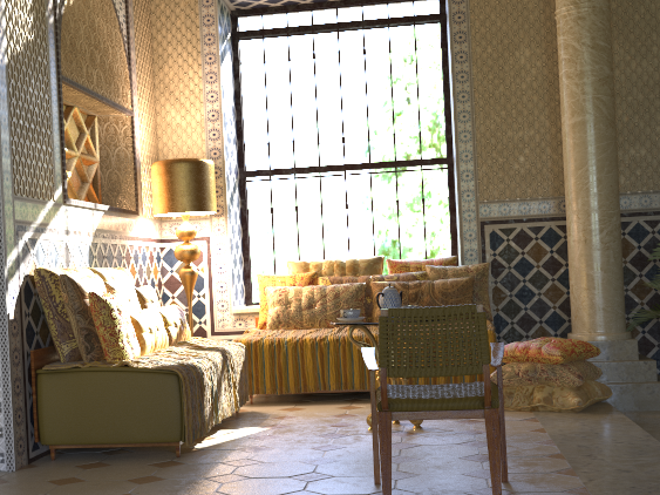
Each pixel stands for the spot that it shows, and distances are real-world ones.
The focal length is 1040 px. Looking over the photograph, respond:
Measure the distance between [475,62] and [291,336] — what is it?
3.98 m

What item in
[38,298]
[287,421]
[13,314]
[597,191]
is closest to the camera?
[13,314]

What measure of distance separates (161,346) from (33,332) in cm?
141

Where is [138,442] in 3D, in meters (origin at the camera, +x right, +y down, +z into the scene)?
(-1.53, 1.56, 8.19)

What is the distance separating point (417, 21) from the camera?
1363cm

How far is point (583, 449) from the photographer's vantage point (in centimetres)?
796

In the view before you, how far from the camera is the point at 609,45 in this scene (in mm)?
11653

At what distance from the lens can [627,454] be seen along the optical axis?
7716mm

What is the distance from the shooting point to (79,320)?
27.7 feet

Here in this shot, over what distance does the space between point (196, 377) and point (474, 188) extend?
5.23 metres

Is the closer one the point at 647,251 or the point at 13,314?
the point at 13,314

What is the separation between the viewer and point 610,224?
1154 cm

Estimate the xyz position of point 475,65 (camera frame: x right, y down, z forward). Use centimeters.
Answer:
(172, -217, 1258)

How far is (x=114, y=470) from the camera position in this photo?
25.6 feet

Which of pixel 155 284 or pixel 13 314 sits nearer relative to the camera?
pixel 13 314

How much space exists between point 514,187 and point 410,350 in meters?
6.68

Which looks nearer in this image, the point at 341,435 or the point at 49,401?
the point at 49,401

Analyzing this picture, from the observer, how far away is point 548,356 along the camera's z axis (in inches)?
396

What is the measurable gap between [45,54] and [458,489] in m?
5.29

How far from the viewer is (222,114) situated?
42.2 feet

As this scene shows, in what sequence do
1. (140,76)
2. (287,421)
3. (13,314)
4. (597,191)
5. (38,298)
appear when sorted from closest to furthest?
(13,314) → (38,298) → (287,421) → (597,191) → (140,76)

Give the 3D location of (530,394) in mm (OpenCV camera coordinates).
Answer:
(1923, 1420, 10128)

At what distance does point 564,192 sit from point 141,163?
197 inches
